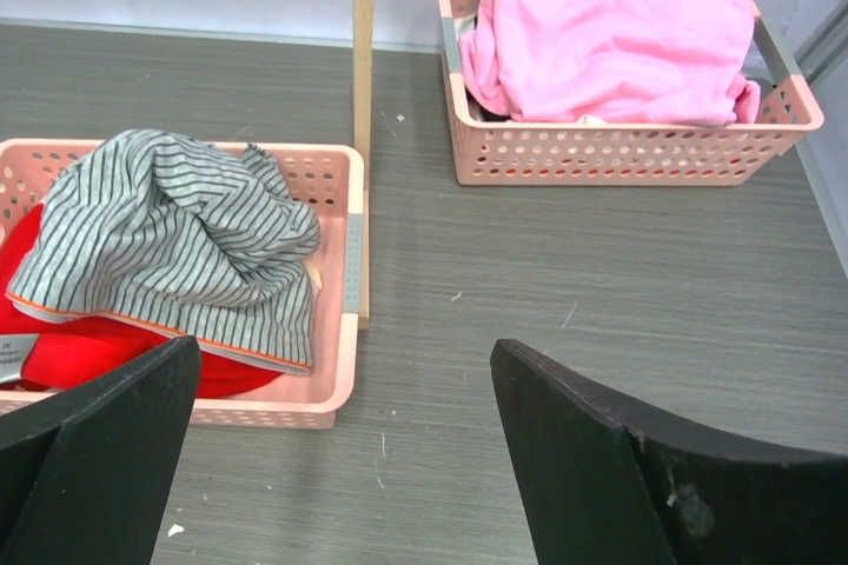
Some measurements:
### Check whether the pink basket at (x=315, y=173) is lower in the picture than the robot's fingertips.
No.

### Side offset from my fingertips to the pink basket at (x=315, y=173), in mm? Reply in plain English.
To be in line with the pink basket at (x=315, y=173), the fingertips should slide 26 millimetres to the left.

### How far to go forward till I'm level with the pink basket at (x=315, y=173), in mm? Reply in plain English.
For the fingertips to be even with the pink basket at (x=315, y=173), the arm must advance 258 millimetres.

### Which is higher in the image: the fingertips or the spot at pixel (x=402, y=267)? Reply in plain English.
The spot at pixel (x=402, y=267) is higher in the image.

